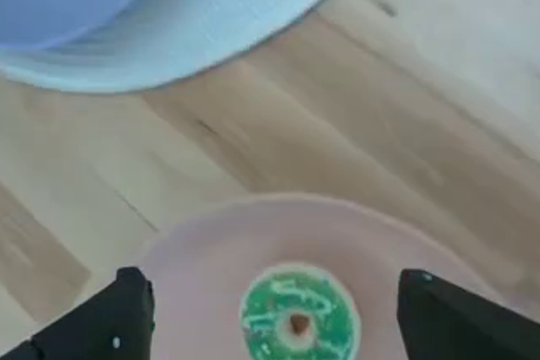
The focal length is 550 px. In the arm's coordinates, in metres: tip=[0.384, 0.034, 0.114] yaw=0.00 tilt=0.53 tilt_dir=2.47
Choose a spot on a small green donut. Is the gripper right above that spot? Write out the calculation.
Small green donut: at (297, 327)
Going straight down, the gripper lands at: (370, 236)
Error right in the picture ≈ -0.027 m
Error up in the picture ≈ -0.037 m
Picture right, in the arm's axes = (cos(yaw), sin(yaw)) = (cos(0.00), sin(0.00)) = (1.000, 0.000)
Picture up, in the arm's axes = (-sin(yaw), cos(yaw)) = (0.000, 1.000)
Move = error right · picture right + error up · picture up = -0.027 · (1.000, 0.000) + (-0.037) · (0.000, 1.000) = (-0.027, -0.037) m
Goal = tip + move = (0.384, 0.034) + (-0.027, -0.037) = (0.357, -0.003) m
Length of the move = √((-0.027)² + (-0.037)²) = 0.046 m
Lined up (within 0.02 m)? 0.046 ≥ 0.02, so no
